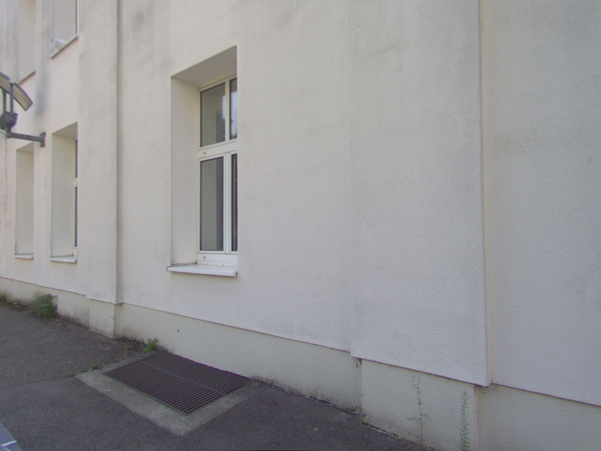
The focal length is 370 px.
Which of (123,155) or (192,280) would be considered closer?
(192,280)

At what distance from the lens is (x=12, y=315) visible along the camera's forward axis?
7.18 metres

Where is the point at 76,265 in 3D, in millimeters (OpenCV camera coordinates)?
(-4075, 702, 6568)

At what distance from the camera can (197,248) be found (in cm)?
464

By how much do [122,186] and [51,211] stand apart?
8.68 feet

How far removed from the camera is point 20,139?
24.8 feet

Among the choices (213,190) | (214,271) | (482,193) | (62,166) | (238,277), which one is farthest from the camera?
(62,166)

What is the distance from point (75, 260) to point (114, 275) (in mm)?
1396

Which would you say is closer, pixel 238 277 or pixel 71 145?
pixel 238 277

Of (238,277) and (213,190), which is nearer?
(238,277)

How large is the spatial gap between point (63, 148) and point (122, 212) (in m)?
2.97

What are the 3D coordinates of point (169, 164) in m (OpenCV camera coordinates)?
(-1.56, -0.70, 4.35)

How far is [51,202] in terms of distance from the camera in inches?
259

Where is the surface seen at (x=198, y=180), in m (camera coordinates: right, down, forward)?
(-1.30, -0.55, 4.67)

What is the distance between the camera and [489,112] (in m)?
2.32

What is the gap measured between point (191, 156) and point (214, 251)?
122cm

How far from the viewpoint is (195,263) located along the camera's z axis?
4.61m

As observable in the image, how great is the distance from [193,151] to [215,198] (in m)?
0.67

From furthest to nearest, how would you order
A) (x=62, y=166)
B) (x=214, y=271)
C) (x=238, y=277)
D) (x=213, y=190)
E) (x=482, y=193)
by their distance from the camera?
(x=62, y=166)
(x=213, y=190)
(x=214, y=271)
(x=238, y=277)
(x=482, y=193)

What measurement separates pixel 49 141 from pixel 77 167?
139 centimetres

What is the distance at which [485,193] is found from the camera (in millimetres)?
2323

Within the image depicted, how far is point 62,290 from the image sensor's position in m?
6.06

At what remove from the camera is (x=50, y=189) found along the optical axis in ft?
21.7
